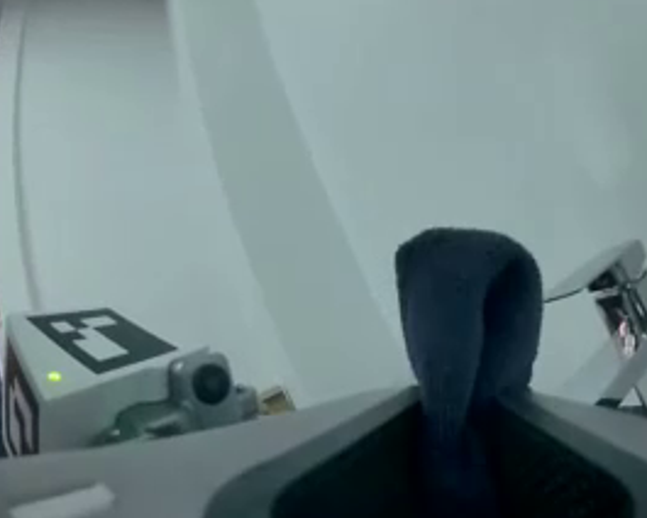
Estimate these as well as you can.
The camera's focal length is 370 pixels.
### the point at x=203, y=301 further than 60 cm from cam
Yes.

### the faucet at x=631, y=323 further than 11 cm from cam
Yes.

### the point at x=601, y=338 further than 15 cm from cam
Yes.

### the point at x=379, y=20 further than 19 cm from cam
Yes.

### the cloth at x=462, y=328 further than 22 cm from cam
No.

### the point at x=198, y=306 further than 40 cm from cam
Yes.

